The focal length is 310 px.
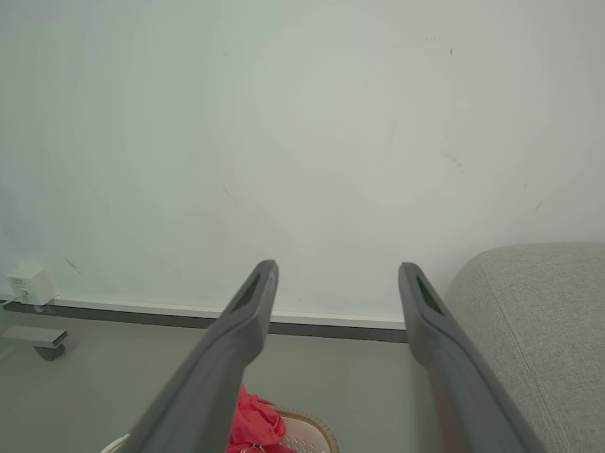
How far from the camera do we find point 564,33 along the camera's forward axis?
40.3cm

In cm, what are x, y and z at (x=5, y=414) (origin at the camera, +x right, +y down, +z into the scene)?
(-63.1, 39.7, 64.8)

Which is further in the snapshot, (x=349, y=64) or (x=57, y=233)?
(x=57, y=233)

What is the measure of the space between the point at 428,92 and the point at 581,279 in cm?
34.9

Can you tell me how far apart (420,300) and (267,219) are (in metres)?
0.58

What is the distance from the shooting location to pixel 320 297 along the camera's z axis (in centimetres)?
71.0

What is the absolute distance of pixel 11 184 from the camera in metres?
0.77

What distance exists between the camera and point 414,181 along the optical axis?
0.55 metres

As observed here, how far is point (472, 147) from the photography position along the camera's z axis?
19.59 inches

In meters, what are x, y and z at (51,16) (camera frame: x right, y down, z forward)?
(-0.438, -0.368, 0.582)

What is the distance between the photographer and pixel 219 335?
78 millimetres

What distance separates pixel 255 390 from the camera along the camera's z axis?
635 millimetres

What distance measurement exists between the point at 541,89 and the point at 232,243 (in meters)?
0.64

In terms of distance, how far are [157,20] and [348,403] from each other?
76.5cm

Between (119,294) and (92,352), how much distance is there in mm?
152

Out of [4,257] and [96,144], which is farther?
[4,257]

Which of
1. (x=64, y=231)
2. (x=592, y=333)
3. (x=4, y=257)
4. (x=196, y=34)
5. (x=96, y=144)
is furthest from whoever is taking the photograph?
(x=4, y=257)

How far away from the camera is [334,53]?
1.631 ft

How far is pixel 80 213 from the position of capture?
0.76 metres

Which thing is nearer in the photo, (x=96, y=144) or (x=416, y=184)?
(x=416, y=184)

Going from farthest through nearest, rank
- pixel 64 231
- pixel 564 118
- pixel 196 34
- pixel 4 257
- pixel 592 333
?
pixel 4 257 → pixel 64 231 → pixel 196 34 → pixel 564 118 → pixel 592 333

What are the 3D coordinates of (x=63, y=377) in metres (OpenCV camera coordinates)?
(-0.558, 0.351, 0.729)

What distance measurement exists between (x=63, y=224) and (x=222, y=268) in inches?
15.91
